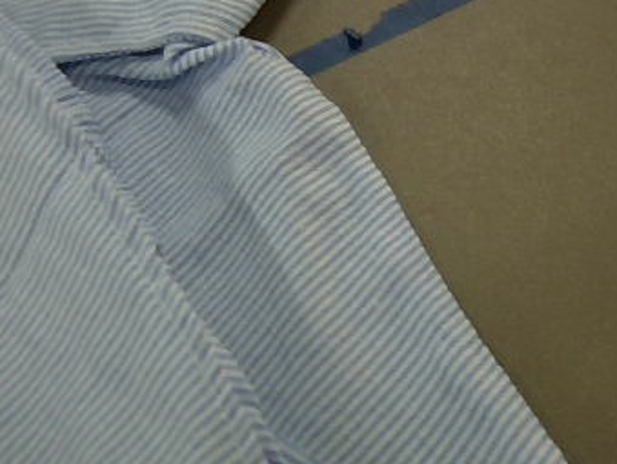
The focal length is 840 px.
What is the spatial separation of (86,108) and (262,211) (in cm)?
6.1

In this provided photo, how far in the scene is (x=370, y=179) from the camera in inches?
8.21

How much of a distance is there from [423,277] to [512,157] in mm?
40

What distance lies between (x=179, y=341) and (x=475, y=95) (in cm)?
9.7

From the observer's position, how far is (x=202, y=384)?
18.2 cm

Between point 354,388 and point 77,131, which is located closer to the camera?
point 354,388

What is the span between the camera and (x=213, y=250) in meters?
0.209

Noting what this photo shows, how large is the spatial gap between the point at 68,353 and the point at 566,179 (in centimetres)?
12.4

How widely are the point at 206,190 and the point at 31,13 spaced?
84 mm

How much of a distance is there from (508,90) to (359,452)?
0.100m

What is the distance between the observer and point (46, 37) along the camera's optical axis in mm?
246

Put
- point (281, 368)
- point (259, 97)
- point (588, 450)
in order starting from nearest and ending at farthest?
point (588, 450) < point (281, 368) < point (259, 97)

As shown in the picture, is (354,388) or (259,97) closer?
(354,388)

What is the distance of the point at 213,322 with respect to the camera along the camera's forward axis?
20.1cm

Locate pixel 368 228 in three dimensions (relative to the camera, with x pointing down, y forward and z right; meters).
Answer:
(-0.001, 0.202, 0.015)

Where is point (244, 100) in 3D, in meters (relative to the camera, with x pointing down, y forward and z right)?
(-0.034, 0.220, -0.016)

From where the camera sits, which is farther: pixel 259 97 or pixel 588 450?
pixel 259 97

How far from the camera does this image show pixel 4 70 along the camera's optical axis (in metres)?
0.242

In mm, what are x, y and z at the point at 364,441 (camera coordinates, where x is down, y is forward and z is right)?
(45, 178, 12)

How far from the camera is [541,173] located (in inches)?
7.93

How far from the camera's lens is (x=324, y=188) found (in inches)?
8.25

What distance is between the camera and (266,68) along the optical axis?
0.719 ft

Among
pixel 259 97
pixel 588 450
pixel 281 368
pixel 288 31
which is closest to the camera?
pixel 588 450
